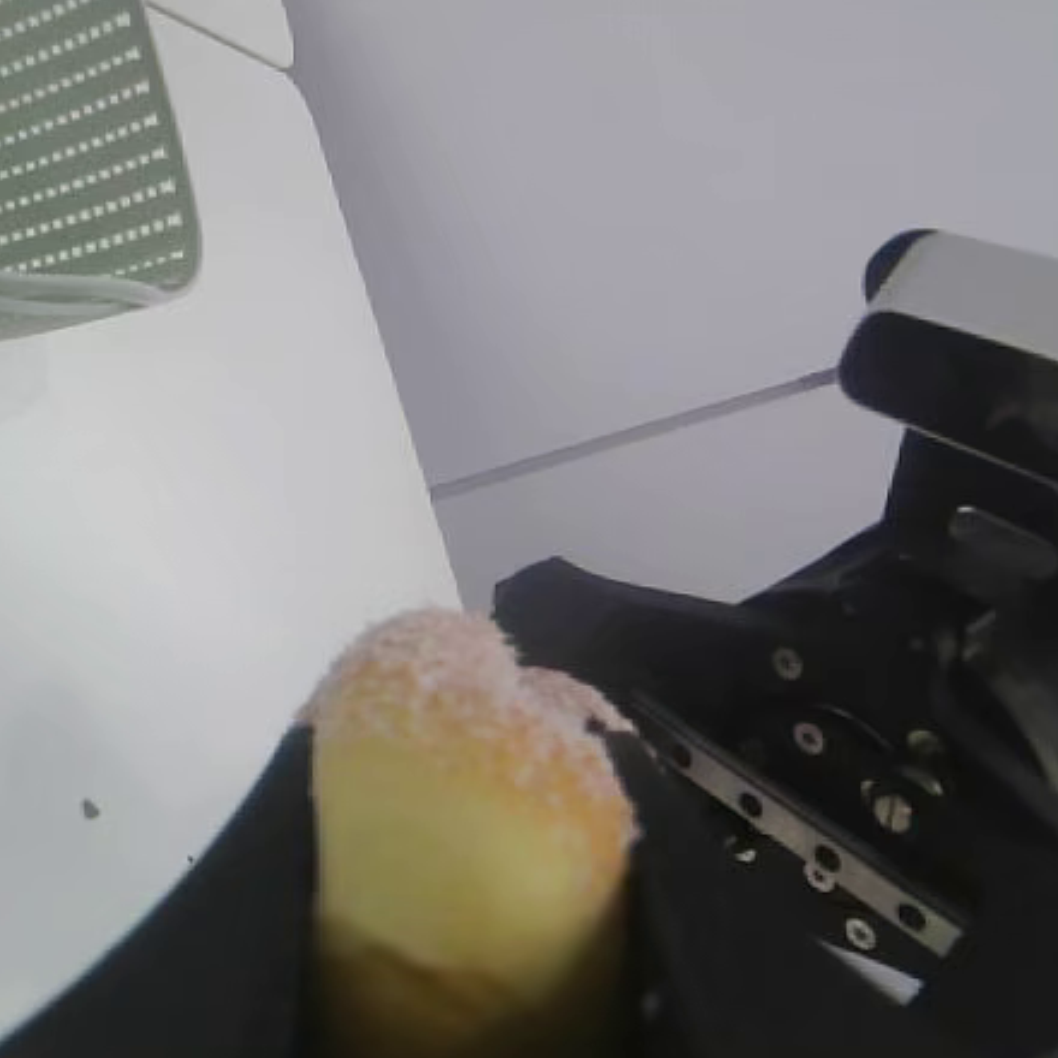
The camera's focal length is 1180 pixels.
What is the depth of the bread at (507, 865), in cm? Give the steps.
Physical size ≈ 2.4 cm
Opposite edges: (320, 870), (625, 862)
Size in the image = √((625 − 320)² + (870 − 862)²) = 305 px
Depth = focal length × physical size / size in the image = 1180 × 2.4 / 305 = 9.3 cm
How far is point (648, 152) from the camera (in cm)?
81.5
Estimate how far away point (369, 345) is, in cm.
74.7
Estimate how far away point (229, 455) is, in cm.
54.5
